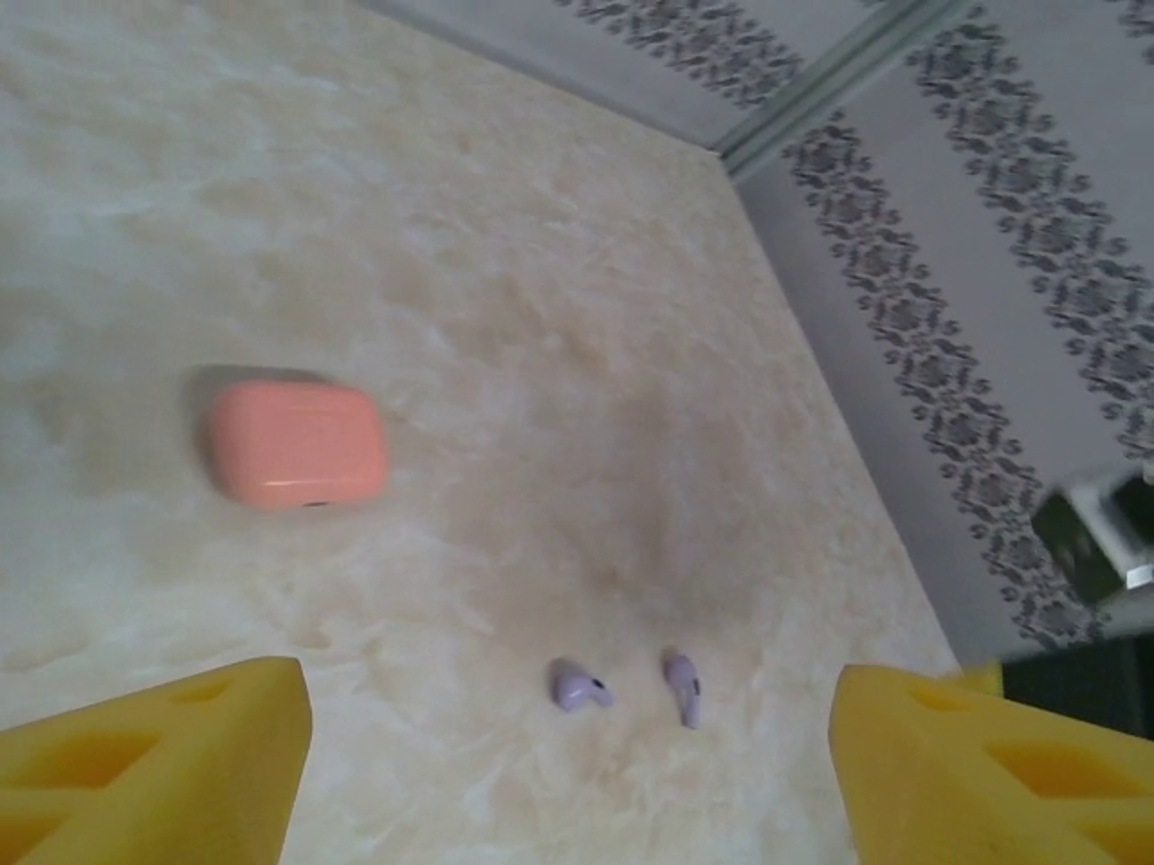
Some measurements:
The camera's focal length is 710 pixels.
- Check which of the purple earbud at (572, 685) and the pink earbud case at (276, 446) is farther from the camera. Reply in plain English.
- Looks like the purple earbud.
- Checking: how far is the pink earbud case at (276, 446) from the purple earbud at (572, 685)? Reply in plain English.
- About 15.0 centimetres.
